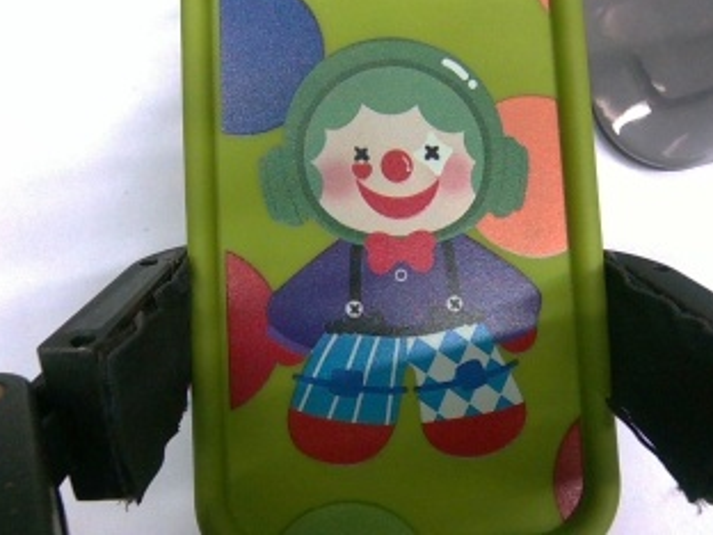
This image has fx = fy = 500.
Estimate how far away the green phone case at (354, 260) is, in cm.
8.5
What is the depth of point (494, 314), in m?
0.084
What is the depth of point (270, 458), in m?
0.080
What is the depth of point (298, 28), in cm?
8.5
